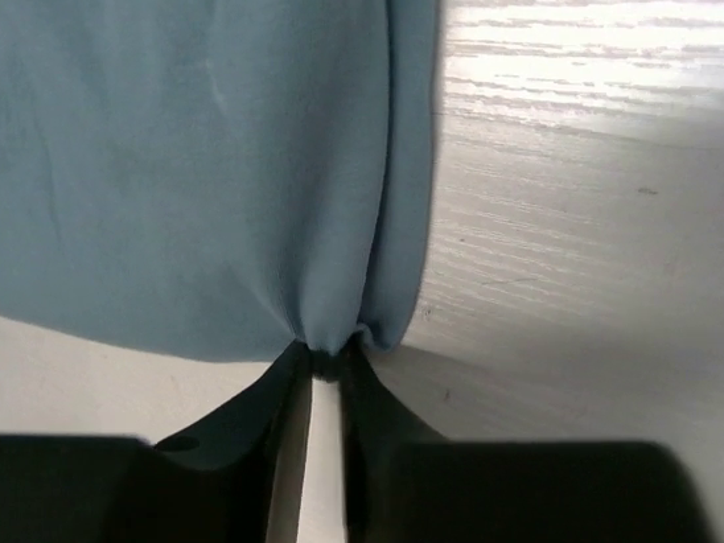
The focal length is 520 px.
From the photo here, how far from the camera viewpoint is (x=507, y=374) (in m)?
0.130

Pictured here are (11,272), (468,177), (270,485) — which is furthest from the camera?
(11,272)

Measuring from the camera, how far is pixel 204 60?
0.475 feet

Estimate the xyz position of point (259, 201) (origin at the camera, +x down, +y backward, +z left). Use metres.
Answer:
(-0.019, -0.142, 0.028)

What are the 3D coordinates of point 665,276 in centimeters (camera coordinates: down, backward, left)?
(0.1, -10.9, -6.3)

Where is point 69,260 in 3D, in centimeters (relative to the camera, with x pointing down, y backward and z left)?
(-0.4, -19.5, 11.3)

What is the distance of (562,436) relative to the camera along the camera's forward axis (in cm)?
12.6

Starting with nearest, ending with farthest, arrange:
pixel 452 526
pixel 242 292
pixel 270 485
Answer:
pixel 452 526 → pixel 270 485 → pixel 242 292

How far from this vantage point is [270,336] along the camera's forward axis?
0.527ft

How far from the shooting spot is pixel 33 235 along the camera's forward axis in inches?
8.02

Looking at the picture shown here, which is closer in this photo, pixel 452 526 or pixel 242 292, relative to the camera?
pixel 452 526

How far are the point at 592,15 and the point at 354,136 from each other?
57mm

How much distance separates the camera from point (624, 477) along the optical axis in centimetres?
3.2

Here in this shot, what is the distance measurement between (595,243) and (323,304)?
0.070 metres

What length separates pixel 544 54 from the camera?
0.112 metres

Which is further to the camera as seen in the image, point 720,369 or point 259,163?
point 259,163

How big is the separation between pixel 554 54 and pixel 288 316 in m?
0.093

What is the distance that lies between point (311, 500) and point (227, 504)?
5.35 inches

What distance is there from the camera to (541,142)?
11.5 cm

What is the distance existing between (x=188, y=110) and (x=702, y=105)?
128 mm

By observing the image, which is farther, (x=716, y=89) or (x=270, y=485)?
(x=716, y=89)

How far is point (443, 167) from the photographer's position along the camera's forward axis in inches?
5.00

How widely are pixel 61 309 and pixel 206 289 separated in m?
0.086
